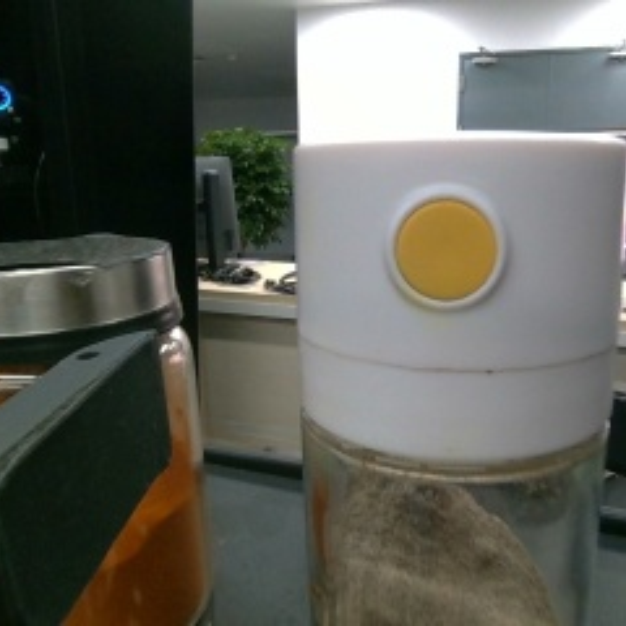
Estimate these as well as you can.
### Which direction should a lid resting on the round yellow button @ (447, 241) be shifted in the image to cover the dark-lidded jar instead, left or right?
Left.

### If the camera may only move in a straight line, which of the round yellow button @ (447, 241) or the dark-lidded jar is the longer trip to bump?
The dark-lidded jar.

### If the robot finishes with the round yellow button @ (447, 241) and moves on to the dark-lidded jar, is its sideways motion in the image to the right or left?
Left.

